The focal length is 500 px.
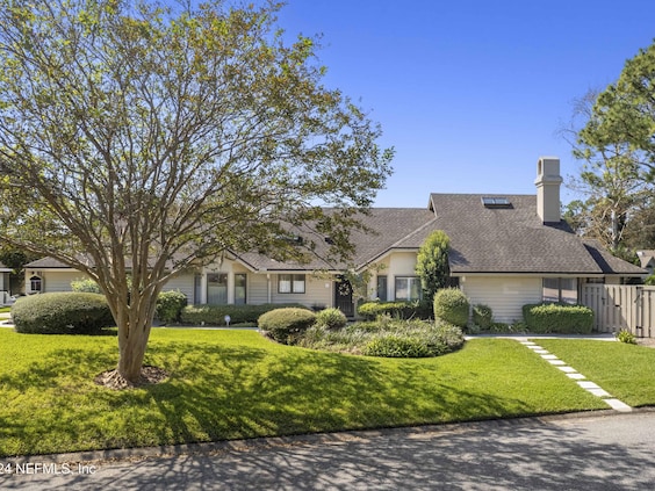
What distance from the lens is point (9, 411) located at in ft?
27.9

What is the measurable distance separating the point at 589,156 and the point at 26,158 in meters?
27.1

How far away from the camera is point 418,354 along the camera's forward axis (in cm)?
1413

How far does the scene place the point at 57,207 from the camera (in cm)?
852

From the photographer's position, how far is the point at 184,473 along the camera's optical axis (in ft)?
22.1

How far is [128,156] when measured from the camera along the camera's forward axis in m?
9.24

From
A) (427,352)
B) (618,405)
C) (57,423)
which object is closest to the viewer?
(57,423)

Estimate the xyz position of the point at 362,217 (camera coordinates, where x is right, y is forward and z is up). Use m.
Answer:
(1.92, 27.14, 1.51)

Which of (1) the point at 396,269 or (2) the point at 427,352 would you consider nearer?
(2) the point at 427,352

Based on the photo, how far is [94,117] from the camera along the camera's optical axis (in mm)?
8329

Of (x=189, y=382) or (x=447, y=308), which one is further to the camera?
(x=447, y=308)

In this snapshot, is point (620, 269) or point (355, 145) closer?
point (355, 145)

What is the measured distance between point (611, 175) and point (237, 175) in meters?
25.5

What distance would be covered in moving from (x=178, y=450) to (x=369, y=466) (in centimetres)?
292

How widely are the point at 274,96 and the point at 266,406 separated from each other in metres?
5.52

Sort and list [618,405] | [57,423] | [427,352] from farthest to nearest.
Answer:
[427,352]
[618,405]
[57,423]

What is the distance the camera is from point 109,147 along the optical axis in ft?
28.1

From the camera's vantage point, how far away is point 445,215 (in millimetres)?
24830

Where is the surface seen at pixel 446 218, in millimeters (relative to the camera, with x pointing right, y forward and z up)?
(5829, 24455, 1306)

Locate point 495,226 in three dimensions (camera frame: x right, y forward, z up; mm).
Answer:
(7984, 23707, 883)

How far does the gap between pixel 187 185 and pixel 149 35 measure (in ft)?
9.18

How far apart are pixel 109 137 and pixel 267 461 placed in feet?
18.9

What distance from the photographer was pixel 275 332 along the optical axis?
16.7m
